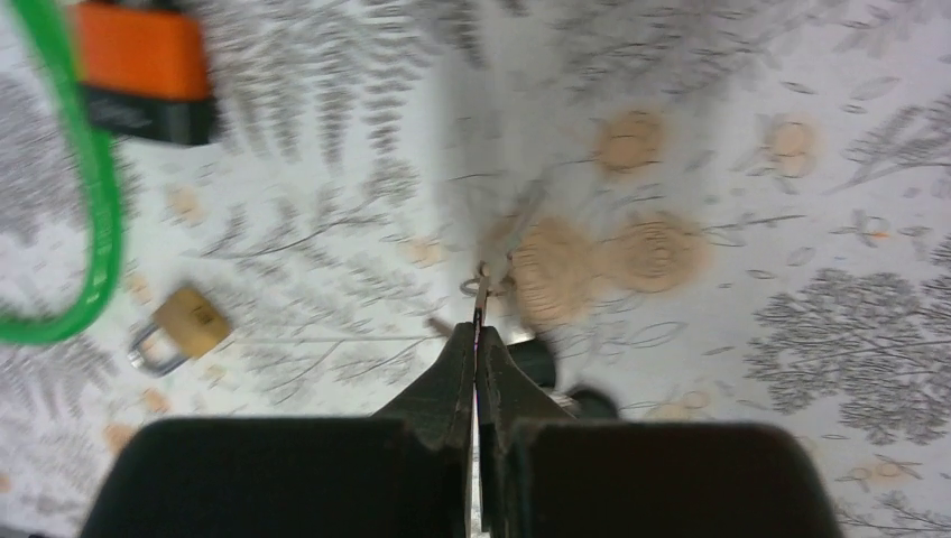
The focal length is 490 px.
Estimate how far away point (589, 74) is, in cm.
14.5
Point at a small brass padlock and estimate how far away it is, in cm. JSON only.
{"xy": [186, 316], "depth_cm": 21.7}
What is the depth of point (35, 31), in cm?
17.9
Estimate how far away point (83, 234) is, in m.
0.231
